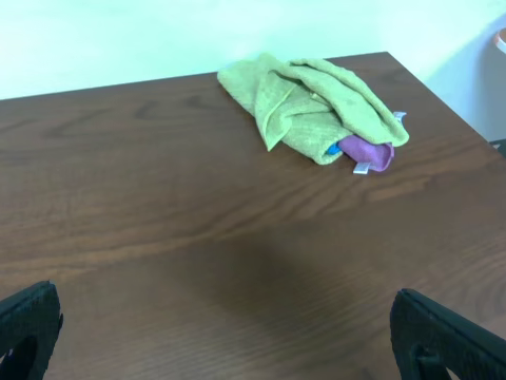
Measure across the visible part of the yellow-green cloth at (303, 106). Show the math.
Actual span ~ 31.0 cm
Endpoints: (223, 85), (407, 135)
Apparent span = sqrt((407 - 223)**2 + (135 - 85)**2) = 191 px
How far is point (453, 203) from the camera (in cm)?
47.9
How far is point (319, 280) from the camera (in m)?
0.395
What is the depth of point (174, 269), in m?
0.394
